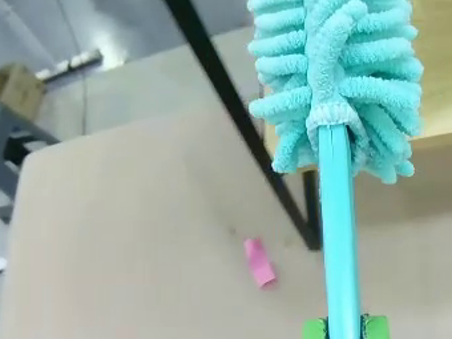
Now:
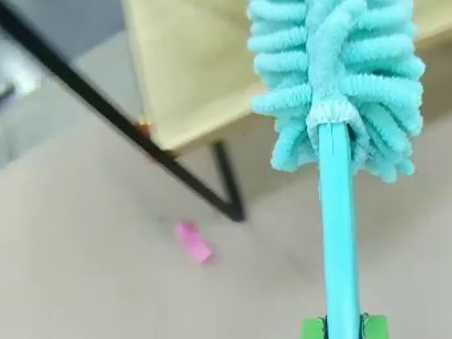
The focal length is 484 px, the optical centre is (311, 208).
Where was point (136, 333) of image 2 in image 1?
[179, 331]
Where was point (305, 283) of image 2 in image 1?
hidden
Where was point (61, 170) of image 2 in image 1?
[143, 154]
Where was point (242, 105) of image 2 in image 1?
hidden
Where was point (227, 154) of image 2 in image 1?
[313, 183]
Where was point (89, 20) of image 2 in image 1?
hidden
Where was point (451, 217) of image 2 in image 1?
out of view
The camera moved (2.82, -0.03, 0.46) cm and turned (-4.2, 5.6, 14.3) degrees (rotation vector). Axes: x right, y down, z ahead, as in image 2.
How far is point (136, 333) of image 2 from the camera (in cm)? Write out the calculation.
Same point in image 1: (179, 331)
Lens distortion: too large to triangulate
Estimated depth ≈ 43.8 cm
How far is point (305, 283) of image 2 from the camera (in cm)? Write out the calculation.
Same point in image 1: hidden, so can't triangulate
Estimated depth ≈ 42.0 cm
